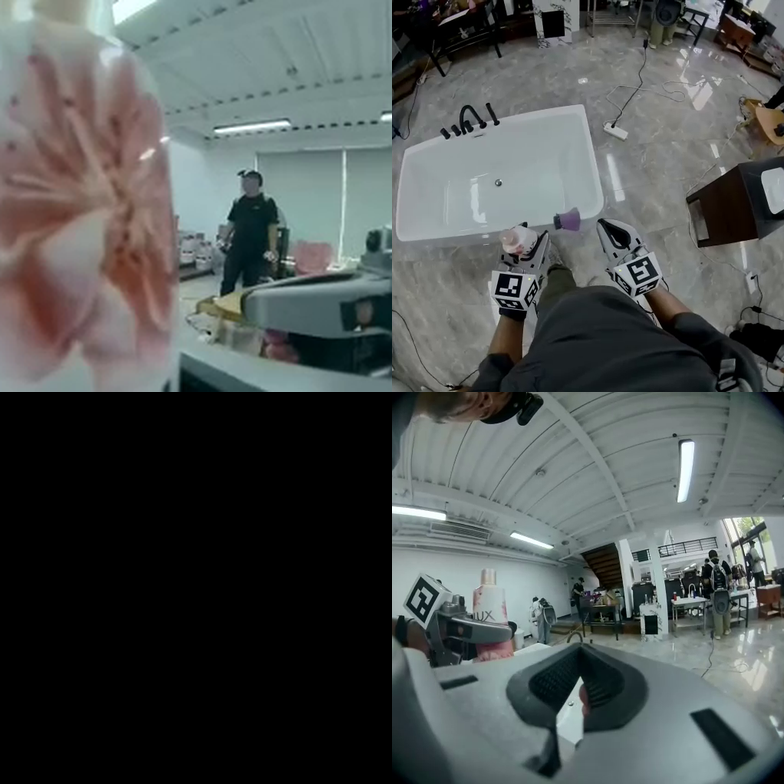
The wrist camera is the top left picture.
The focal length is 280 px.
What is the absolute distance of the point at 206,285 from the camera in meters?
5.006

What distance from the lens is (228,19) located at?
92.66 inches

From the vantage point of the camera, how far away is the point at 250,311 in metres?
0.228

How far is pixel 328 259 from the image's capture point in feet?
18.009

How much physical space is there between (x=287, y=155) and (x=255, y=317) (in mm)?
6420

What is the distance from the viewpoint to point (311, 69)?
3.424 meters

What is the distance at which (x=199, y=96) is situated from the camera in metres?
4.334

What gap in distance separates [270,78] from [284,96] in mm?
595

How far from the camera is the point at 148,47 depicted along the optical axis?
278.5cm

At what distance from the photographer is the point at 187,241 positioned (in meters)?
6.005

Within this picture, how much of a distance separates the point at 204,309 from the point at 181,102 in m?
3.215

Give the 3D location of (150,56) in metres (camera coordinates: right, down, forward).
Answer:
(-0.389, -1.463, 2.799)

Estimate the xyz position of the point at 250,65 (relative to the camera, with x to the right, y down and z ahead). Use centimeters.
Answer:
(70.9, -151.6, 336.9)

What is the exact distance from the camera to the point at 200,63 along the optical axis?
3302 millimetres

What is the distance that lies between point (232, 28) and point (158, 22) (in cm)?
67.1

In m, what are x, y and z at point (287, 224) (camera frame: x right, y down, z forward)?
(1.920, 0.574, 6.181)
